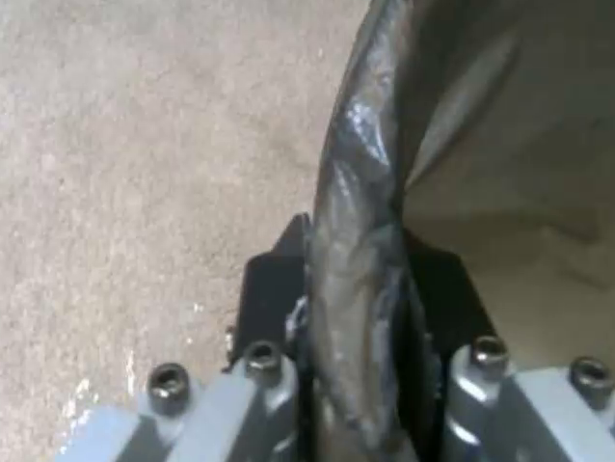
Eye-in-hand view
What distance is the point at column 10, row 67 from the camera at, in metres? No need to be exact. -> 0.41 m
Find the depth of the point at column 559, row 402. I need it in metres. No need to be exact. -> 0.08 m
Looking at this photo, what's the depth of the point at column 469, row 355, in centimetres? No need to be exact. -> 10 cm
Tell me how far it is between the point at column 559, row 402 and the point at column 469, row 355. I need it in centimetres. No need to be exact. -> 2 cm
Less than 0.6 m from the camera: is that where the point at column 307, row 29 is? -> yes
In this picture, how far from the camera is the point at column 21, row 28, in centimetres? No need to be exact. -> 43 cm
